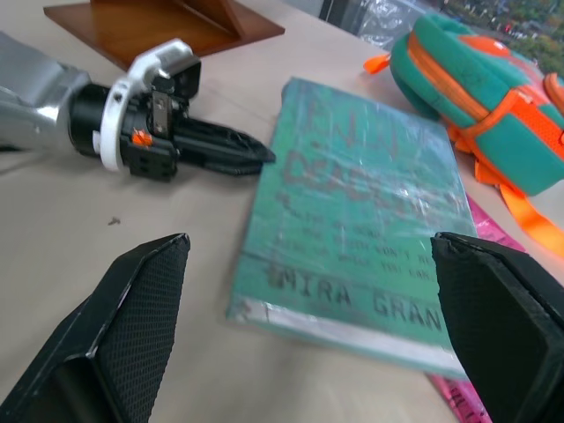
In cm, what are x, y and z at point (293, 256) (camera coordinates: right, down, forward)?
(1.0, 2.7, 21.3)

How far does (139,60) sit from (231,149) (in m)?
0.091

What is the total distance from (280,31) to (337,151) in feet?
1.140

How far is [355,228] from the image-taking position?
0.238 metres

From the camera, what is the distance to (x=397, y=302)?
208 millimetres

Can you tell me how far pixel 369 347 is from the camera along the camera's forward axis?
194 millimetres

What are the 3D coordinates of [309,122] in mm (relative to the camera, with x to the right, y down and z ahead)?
(29, -79, 311)

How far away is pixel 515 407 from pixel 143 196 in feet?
0.844

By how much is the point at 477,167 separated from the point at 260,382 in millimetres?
352

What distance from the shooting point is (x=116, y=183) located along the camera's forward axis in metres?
0.271

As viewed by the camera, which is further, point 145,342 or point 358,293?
point 358,293

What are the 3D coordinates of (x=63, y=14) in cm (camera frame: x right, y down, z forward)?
(-24.7, -22.8, 39.9)

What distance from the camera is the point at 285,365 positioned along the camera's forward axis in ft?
0.660

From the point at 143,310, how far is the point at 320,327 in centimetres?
13.9

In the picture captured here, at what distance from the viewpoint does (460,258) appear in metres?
0.084

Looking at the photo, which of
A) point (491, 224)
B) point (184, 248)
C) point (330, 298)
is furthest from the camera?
point (491, 224)

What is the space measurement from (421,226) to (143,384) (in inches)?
9.03

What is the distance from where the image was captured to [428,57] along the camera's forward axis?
0.389 m

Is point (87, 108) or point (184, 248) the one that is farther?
point (87, 108)

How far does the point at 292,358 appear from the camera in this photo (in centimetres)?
20.4

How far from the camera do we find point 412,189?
285 millimetres

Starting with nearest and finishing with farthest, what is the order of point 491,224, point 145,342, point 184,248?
point 145,342
point 184,248
point 491,224

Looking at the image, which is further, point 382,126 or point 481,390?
point 382,126
